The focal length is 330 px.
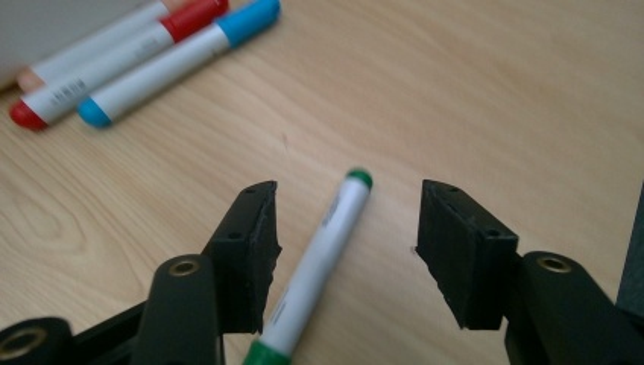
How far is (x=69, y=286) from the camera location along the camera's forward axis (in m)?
0.14

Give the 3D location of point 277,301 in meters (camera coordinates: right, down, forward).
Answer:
(-0.020, 0.053, 0.147)

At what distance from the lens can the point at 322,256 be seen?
0.489 ft

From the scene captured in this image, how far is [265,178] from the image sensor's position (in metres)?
0.17

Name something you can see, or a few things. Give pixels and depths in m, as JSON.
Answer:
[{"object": "green marker", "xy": [324, 251], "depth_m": 0.150}]

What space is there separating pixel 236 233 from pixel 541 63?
24.8 centimetres

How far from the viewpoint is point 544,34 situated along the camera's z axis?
0.787 feet

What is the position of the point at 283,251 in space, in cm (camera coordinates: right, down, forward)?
(-1.8, 3.3, 15.8)

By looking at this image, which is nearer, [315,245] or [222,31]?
[315,245]

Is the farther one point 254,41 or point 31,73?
point 254,41

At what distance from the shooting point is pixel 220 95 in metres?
0.19

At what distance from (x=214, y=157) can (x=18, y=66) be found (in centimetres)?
10.8

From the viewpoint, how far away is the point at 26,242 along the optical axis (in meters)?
0.15

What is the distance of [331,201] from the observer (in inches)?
6.70

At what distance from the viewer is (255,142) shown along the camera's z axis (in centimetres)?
18.1

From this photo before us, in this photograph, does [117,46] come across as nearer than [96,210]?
No

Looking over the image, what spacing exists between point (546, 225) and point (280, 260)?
0.14 m

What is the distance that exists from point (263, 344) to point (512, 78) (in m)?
0.22
